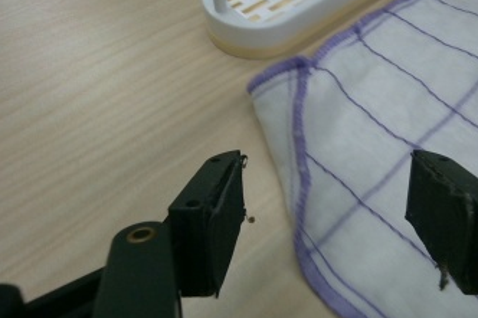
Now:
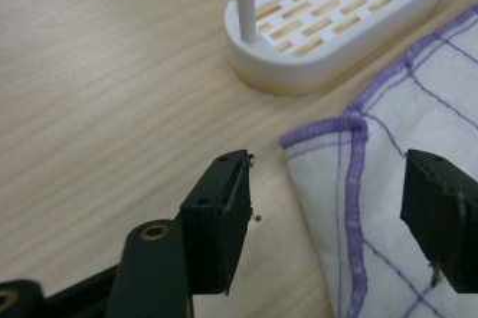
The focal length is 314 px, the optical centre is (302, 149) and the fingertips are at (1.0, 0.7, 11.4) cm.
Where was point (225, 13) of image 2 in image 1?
out of view
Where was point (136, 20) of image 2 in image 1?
[128, 4]
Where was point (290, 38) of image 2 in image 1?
[258, 12]
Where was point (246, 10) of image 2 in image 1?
out of view
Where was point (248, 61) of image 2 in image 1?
[220, 27]
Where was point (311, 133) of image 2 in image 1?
[269, 74]
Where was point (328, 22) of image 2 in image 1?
[291, 0]
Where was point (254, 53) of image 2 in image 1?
[225, 21]
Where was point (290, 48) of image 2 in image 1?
[258, 20]
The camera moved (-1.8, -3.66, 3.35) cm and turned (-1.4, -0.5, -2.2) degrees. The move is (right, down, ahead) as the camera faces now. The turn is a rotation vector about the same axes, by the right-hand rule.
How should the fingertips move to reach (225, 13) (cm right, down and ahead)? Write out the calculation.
In image 1: out of view, so can't triangulate
Estimated depth ~ 16.0 cm
Right of the camera = (x - centre x) * depth / focal length = (225 - 302) * 16.0 / 314 = -3.9 cm
Down from the camera = (y - centre y) * depth / focal length = (13 - 149) * 16.0 / 314 = -6.9 cm
Offset = (right, down, depth) - fingertips = (-3.9, -6.9, 16.0) - (1.0, 0.7, 11.4) = (-4.9, -7.6, 4.6) cm
Between the fingers? no
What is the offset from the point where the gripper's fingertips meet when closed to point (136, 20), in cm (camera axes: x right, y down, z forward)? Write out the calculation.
In image 1: (128, 4)
Lens distortion: small
Without the rotation = (128, 4) rotated by (1.4, 0.5, 2.2) degrees = (135, -11)
Disparity in y = -11 - 20 = -31 px
Pixels from centre = -11 - 149 = -160 px
Depth = (focal length * move down - pixels from centre * move ahead) / disparity = (314 * (-3.66) - (-160) * 3.35) / (-31) = (-1149.24 - (-536)) / (-31) = -613.24 / (-31) = 19.8 cm
Right of the camera = (x - centre x) * depth / focal length = (136 - 302) * 19.8 / 314 = -10.5 cm
Down from the camera = (y - centre y) * depth / focal length = (20 - 149) * 19.8 / 314 = -8.1 cm
Offset = (right, down, depth) - fingertips = (-10.5, -8.1, 19.8) - (1.0, 0.7, 11.4) = (-11.5, -8.8, 8.4) cm
Between the fingers? no
